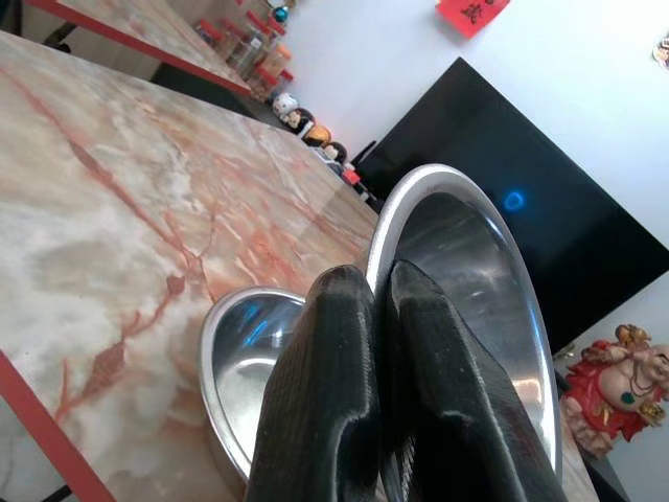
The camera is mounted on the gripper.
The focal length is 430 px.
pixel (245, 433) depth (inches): 10.0
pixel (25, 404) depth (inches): 7.5
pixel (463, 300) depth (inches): 7.3
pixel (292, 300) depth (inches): 12.5
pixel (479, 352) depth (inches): 2.6
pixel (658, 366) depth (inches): 58.1
